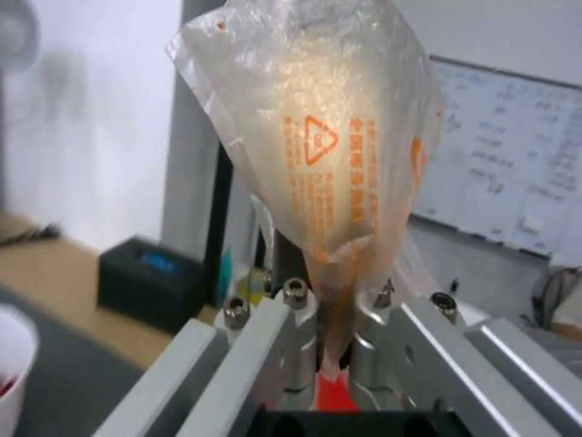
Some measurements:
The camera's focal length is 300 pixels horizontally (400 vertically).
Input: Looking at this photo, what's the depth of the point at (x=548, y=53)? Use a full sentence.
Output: Looking through the camera, the point at (x=548, y=53) is about 2171 millimeters away.
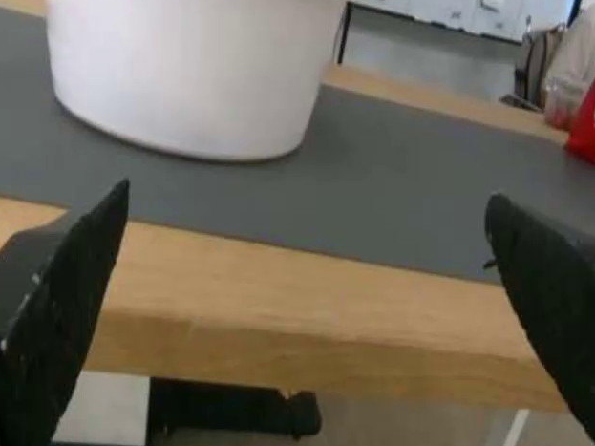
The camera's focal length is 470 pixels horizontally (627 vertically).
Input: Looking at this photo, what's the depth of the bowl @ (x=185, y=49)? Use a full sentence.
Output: Looking through the camera, the bowl @ (x=185, y=49) is about 254 millimeters away.
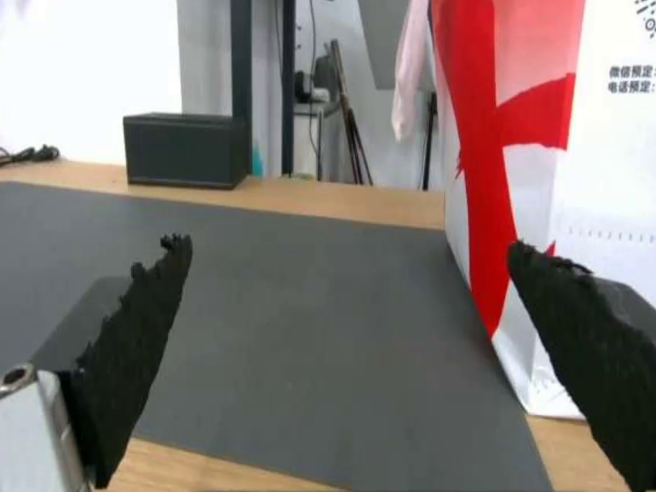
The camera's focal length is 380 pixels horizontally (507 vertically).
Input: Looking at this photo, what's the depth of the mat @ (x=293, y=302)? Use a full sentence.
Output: Looking through the camera, the mat @ (x=293, y=302) is about 368 millimeters away.
